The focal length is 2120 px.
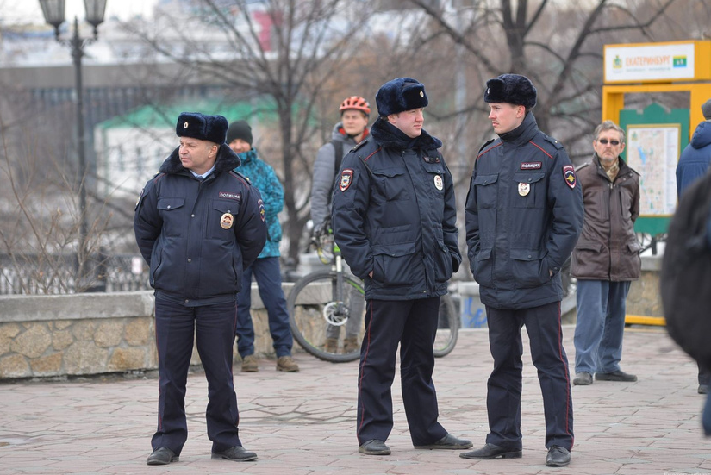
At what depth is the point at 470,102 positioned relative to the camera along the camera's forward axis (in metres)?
42.2

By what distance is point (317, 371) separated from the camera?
17.7 m

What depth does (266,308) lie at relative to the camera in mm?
17721

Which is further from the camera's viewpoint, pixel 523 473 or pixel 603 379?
pixel 603 379

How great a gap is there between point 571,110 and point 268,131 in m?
15.9

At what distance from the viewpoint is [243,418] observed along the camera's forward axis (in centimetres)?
1395

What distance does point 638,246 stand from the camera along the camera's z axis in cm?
1609

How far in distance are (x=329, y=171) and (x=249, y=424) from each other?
4209mm

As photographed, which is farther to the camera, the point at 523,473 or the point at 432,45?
the point at 432,45

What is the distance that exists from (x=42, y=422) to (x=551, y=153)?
4535mm

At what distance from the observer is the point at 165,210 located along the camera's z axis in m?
11.2

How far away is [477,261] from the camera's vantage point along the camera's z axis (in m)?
11.1

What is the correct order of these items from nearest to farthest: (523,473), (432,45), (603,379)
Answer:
(523,473) → (603,379) → (432,45)

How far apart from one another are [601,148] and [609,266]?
88 centimetres

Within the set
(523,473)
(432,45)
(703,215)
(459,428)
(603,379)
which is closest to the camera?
(703,215)

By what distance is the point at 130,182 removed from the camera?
7943 centimetres

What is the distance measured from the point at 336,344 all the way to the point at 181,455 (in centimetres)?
663

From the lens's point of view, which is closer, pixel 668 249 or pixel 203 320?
pixel 668 249

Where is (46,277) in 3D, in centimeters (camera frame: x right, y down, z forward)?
(-260, 33, 1781)

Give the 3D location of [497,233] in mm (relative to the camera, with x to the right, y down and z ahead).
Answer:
(739, -22, 11019)

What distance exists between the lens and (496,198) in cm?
1103

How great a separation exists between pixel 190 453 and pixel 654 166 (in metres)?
11.6

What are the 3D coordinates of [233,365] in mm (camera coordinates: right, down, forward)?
(-1048, 1108, 18293)
